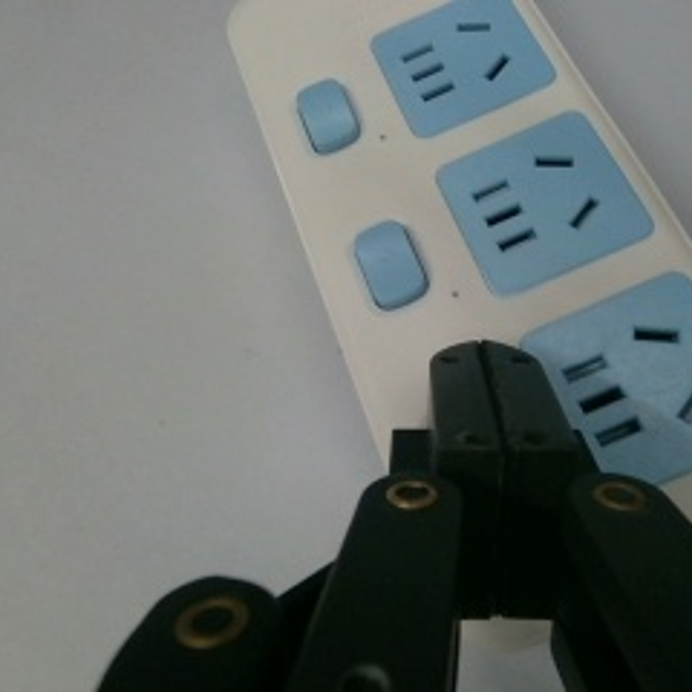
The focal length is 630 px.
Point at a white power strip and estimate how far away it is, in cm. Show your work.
Pixel: (488, 226)
Edge pixels: (352, 374), (649, 181)
Apparent span = √((649 - 352)² + (374 - 181)²) = 354 px
Physical span ≈ 7.0 cm
Distance = focal length · physical span / apparent span = 630 · 7.0 / 354 = 12.5 cm
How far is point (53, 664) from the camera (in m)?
0.141
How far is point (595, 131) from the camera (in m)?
0.129
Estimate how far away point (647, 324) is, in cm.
11.4
